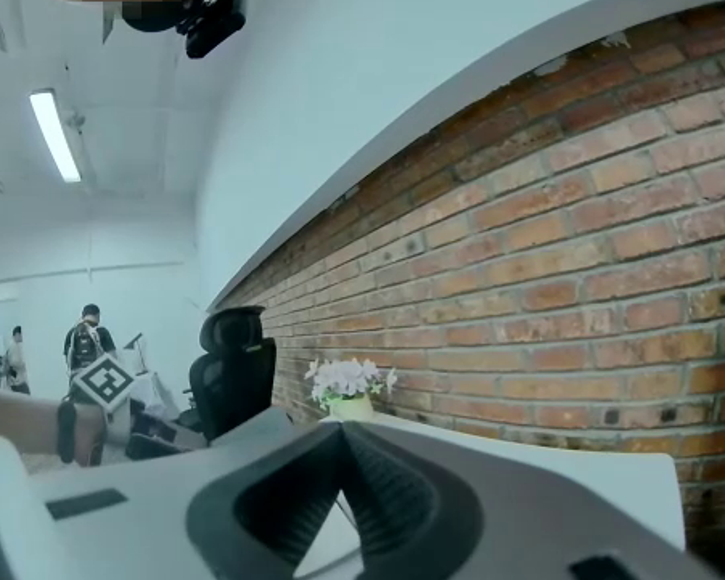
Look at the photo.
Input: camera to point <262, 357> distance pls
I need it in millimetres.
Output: It's 964 millimetres away.
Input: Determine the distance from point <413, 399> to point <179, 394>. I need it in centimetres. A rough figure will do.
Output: Around 309 centimetres.
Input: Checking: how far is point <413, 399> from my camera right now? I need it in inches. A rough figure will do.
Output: Maybe 26 inches.
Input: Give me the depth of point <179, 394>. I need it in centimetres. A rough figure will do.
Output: Roughly 235 centimetres from the viewpoint.
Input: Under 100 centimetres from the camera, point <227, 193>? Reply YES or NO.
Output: NO.
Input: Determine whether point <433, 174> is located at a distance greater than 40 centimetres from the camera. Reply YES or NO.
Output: YES.
